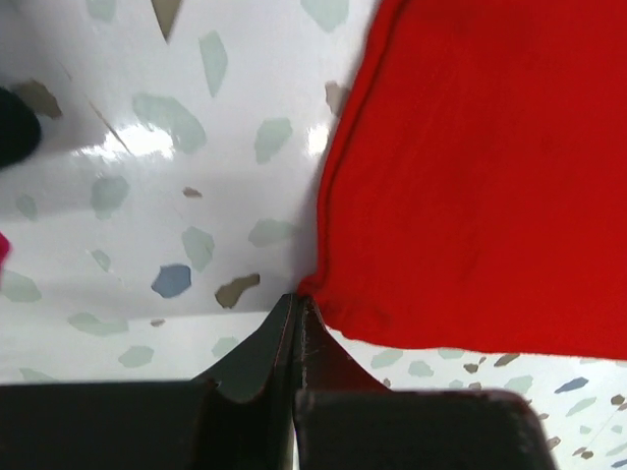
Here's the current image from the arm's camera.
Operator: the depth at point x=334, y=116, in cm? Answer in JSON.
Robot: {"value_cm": 11.4}
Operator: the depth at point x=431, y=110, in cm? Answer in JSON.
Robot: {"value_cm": 11.8}
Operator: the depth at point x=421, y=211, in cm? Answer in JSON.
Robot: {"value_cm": 13.7}
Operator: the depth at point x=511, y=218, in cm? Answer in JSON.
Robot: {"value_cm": 14.5}
